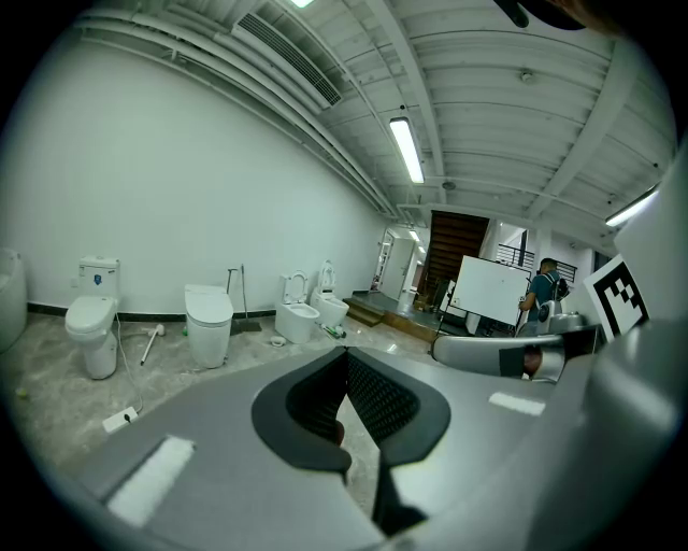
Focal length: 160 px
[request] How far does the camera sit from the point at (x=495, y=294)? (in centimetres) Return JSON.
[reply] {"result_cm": 202.1}
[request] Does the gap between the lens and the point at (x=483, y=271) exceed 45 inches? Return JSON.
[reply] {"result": true}
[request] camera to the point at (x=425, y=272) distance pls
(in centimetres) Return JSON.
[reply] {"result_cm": 488.8}
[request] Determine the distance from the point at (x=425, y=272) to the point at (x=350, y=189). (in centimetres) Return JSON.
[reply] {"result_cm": 349.1}
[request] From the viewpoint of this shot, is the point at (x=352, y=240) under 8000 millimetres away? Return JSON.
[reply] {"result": true}
